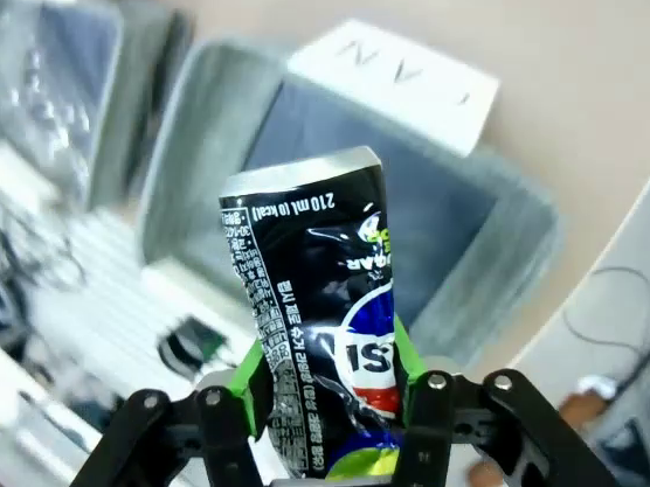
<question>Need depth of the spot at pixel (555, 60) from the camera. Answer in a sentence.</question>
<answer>I'd estimate 27.5 centimeters.</answer>
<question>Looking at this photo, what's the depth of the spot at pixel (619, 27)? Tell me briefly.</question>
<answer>24.3 centimeters or so.</answer>
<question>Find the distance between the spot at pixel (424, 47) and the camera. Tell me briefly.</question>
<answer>Maybe 31.3 centimeters.</answer>
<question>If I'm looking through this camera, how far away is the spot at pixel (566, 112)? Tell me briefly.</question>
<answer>28.9 centimeters.</answer>
